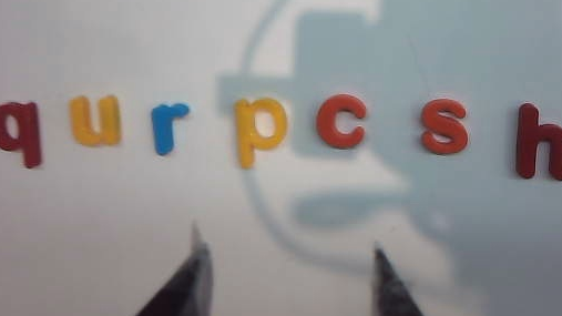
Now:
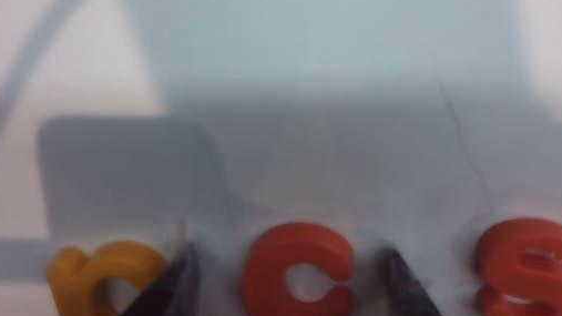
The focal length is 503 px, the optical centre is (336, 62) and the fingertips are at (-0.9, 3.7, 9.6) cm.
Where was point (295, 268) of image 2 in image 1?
[340, 114]
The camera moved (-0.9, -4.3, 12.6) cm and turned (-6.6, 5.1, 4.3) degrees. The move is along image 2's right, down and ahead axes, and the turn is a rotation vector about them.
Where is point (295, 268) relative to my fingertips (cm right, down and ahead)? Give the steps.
In image 1: (340, 114)
Lens distortion: small
Corrected for the turn = (340, 114) rotated by (6.6, -5.1, -4.3) degrees = (297, 57)
Shift in y = 57 - 268 = -211 px
Pixels from centre = 57 - 62 = -5 px
Depth = (focal length * move down - pixels from centre * move ahead) / shift = (503 * (-4.3) - (-5) * 12.6) / (-211) = (-2162.9 - (-63)) / (-211) = -2099.9 / (-211) = 10.0 cm
Right of the camera = (x - centre x) * depth / focal length = (295 - 336) * 10.0 / 503 = -0.8 cm
Down from the camera = (y - centre y) * depth / focal length = (268 - 62) * 10.0 / 503 = 4.1 cm
Offset = (right, down, depth) - fingertips = (-0.8, 4.1, 10.0) - (-0.9, 3.7, 9.6) = (0.1, 0.4, 0.4) cm
Between the fingers? yes
